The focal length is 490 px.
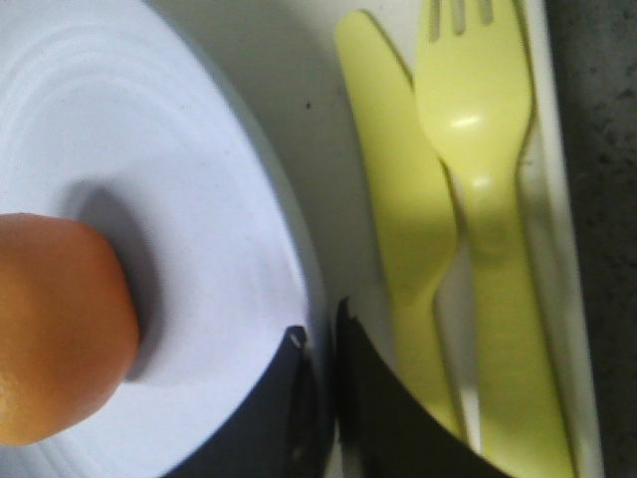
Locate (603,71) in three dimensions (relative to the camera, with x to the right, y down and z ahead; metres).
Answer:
(0.064, -0.034, 0.109)

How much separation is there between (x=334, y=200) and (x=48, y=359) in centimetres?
9.4

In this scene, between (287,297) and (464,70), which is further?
(287,297)

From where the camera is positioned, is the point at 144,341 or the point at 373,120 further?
the point at 144,341

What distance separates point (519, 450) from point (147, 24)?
147mm

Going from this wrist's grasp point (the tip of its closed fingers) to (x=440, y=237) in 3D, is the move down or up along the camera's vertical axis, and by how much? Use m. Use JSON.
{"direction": "up", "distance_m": 0.029}

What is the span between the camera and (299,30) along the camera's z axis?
0.487 ft

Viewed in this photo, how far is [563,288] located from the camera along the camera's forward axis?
0.107m

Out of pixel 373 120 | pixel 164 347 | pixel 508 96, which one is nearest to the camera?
pixel 508 96

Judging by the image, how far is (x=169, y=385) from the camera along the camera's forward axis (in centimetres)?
17.3

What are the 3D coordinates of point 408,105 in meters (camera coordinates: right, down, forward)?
(0.024, -0.031, 0.125)

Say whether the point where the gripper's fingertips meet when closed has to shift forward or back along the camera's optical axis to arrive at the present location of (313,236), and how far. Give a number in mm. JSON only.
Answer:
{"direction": "forward", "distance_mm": 32}

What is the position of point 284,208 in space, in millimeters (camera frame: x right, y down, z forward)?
(-9, -5, 139)

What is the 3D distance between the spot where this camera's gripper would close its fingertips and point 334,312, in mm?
30

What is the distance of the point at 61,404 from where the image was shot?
14.5 cm

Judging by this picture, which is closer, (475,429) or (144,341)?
(475,429)

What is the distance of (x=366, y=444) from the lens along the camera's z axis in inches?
2.70

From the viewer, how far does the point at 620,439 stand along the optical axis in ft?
0.368

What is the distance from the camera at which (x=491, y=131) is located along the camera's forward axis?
0.113m

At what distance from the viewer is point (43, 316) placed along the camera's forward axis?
14.2 centimetres

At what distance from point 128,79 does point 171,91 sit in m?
0.019

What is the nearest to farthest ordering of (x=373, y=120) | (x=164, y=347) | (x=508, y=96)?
(x=508, y=96) → (x=373, y=120) → (x=164, y=347)

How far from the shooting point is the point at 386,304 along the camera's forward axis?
13.5 cm

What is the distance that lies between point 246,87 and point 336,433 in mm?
111

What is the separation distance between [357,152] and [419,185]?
2.2 cm

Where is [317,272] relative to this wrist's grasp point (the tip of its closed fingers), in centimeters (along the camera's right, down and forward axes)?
(-0.3, -1.9, 2.0)

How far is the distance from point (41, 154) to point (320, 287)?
12.7 cm
